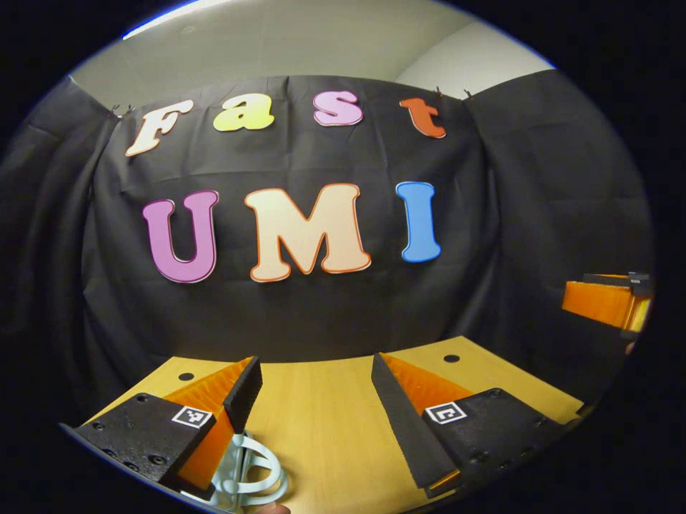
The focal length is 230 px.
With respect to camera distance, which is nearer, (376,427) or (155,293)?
(376,427)

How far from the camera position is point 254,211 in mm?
616

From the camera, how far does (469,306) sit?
0.753 metres

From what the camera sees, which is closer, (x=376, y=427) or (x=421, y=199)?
(x=376, y=427)

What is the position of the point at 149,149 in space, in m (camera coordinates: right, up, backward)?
(-0.709, 0.481, -0.536)

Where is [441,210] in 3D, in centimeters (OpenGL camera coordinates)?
(35.0, 18.3, -74.2)

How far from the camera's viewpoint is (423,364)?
568 mm

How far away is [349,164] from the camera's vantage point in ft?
2.257

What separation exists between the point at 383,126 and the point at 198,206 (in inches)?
28.36

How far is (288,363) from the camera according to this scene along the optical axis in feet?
2.180

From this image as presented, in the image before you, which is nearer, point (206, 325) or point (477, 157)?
point (206, 325)

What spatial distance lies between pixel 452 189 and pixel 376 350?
70.7cm

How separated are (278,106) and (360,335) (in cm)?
96.9

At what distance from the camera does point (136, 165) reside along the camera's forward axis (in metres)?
0.525

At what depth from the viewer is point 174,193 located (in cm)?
56.6

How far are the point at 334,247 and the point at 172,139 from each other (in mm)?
758

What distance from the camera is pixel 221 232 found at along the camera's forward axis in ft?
1.969
